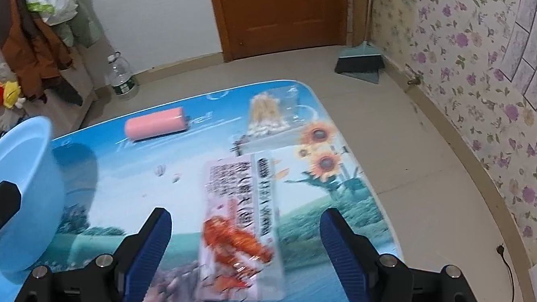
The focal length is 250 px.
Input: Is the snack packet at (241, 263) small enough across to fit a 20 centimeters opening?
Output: yes
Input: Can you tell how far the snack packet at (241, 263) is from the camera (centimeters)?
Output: Close to 18.8 centimeters.
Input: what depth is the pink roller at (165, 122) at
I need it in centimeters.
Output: 32.3 centimeters, roughly.
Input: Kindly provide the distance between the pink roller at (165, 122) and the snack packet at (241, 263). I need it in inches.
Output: Around 8.5 inches, point to point.
